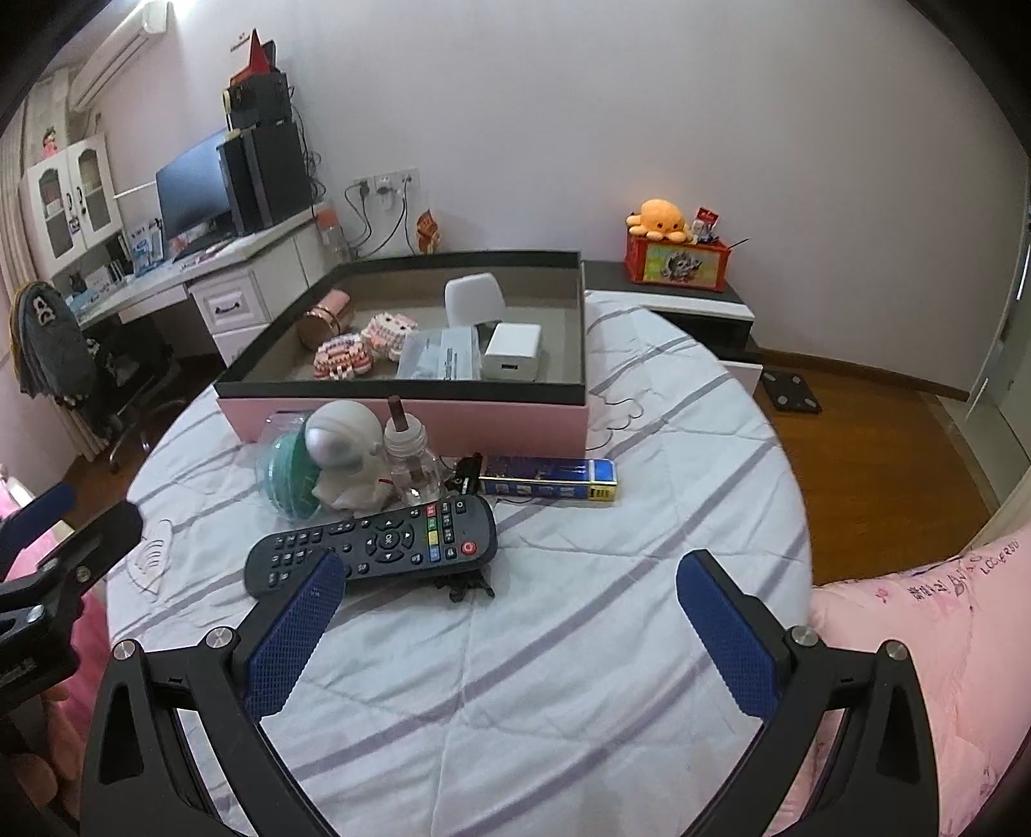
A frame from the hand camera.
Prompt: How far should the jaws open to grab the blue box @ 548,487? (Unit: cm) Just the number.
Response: 2.4

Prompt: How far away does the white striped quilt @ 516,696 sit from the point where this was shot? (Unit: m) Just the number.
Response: 0.150

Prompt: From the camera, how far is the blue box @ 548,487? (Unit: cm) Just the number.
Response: 22.6

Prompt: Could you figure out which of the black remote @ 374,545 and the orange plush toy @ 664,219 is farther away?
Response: orange plush toy

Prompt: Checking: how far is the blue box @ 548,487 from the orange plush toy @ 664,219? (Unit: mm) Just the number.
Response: 1156

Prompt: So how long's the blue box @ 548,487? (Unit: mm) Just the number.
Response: 79

